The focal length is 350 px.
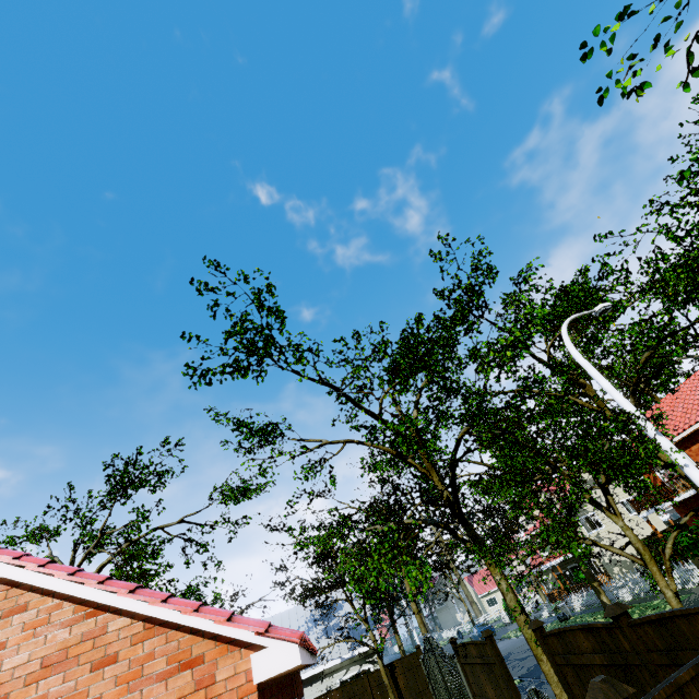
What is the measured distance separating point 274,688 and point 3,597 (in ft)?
14.5

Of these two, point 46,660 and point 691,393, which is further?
point 691,393

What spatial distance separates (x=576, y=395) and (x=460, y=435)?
1096 centimetres

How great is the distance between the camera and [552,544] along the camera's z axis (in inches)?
350

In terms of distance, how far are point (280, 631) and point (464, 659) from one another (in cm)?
1122

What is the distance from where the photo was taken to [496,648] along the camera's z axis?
9953 mm

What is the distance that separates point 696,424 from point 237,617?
94.1 feet

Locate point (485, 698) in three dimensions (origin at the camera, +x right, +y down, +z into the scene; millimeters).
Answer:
(4392, 11271, 11289)

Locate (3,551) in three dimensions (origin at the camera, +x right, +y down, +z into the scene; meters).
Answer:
(-5.27, 3.07, 5.33)

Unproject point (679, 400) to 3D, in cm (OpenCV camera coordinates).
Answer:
(2416, 371, 2556)

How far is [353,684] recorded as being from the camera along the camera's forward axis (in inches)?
671

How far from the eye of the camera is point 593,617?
75.9 ft

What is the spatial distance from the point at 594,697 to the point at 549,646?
250 inches

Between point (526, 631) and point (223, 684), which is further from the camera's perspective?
point (526, 631)

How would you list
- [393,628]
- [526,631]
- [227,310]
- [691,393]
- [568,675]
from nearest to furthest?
[568,675] → [227,310] → [526,631] → [691,393] → [393,628]

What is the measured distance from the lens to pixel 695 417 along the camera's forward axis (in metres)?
22.2

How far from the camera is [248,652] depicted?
4.81m

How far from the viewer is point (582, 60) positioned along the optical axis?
12.5 feet

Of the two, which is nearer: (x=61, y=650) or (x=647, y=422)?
(x=61, y=650)

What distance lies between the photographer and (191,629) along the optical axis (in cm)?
495

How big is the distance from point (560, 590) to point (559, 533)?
3397 centimetres

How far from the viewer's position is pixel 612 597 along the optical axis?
83.0ft

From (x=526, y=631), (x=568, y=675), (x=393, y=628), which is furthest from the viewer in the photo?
(x=393, y=628)
